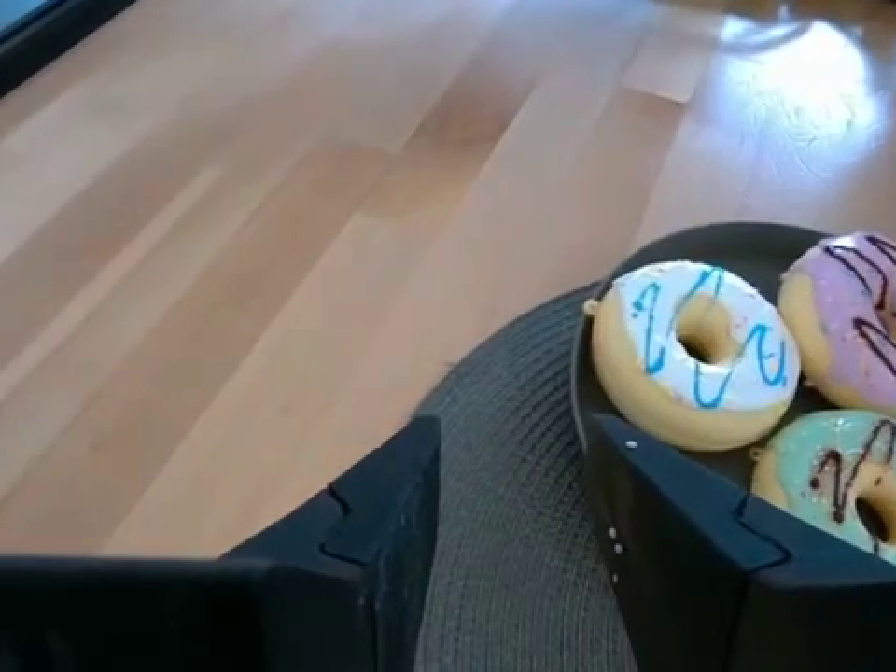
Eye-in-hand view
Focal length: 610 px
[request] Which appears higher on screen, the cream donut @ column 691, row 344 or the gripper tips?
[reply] In the camera image, the cream donut @ column 691, row 344 appears higher than the gripper tips.
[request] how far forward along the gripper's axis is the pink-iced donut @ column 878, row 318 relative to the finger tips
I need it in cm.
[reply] That'd be 13.4 cm.
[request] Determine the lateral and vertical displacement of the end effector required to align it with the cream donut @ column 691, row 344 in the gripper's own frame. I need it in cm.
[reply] Go 9.4 cm to the right and 3.3 cm down.
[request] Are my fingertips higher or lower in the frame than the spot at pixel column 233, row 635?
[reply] The fingertips are higher in the frame.
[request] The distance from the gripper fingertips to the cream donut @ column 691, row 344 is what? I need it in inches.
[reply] Looks like 6.9 in.
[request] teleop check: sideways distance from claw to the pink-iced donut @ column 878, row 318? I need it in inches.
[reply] Just about 6.4 in to the right.
